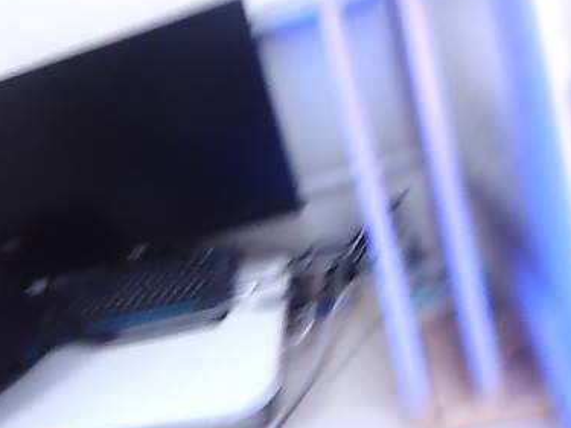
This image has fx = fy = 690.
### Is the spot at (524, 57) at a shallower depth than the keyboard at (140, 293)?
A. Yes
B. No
A

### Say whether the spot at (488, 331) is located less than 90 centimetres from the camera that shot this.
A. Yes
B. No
A

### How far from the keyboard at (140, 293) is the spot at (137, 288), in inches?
0.6 inches

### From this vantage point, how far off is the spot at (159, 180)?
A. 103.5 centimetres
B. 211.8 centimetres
A

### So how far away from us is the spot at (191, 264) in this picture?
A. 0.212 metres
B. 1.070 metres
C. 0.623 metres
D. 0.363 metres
B

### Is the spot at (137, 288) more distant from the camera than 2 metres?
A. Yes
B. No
B

